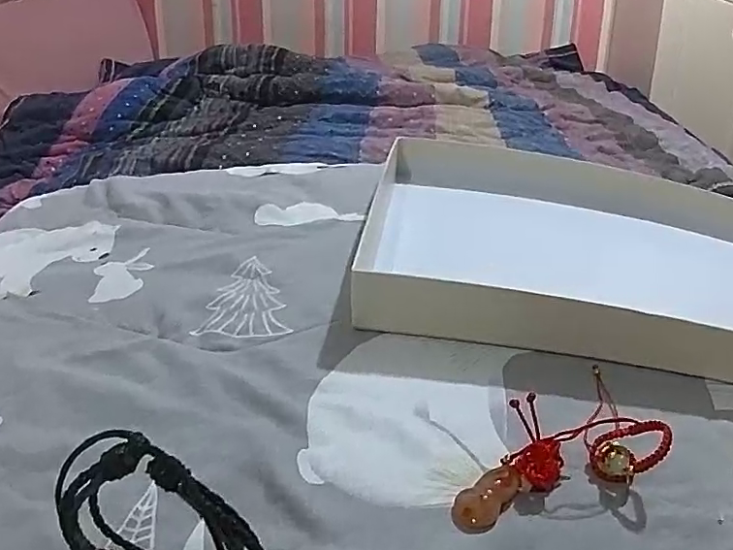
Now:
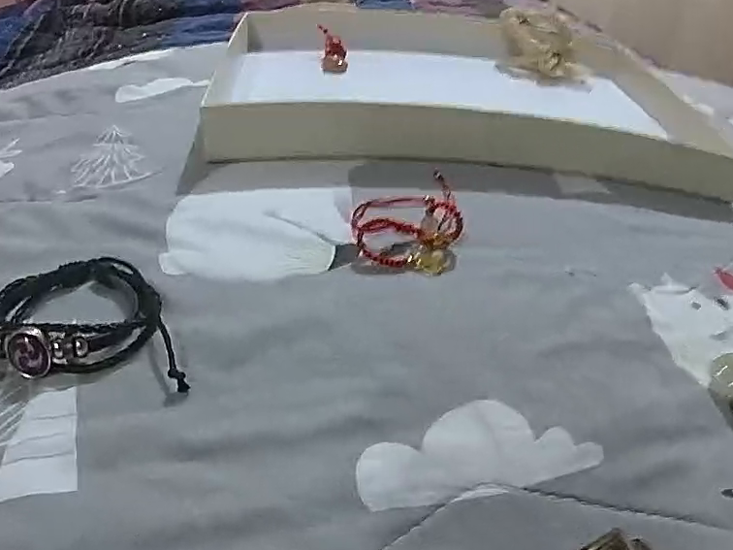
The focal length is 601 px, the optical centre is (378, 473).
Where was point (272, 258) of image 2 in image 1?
[420, 475]
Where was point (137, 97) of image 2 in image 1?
[279, 222]
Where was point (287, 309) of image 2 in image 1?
[435, 549]
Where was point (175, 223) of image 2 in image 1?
[316, 409]
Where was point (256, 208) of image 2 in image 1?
[405, 403]
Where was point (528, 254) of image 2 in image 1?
[681, 495]
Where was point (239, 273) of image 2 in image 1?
[386, 491]
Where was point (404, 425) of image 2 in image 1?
out of view
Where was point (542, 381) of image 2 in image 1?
out of view
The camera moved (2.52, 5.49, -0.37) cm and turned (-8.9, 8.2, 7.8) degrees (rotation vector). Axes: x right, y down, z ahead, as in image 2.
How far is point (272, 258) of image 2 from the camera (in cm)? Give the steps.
Same point in image 1: (420, 475)
Lens distortion: too large to triangulate
Depth: about 23.8 cm
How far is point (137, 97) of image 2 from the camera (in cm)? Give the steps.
Same point in image 1: (279, 222)
Lens distortion: too large to triangulate
Depth: about 34.3 cm
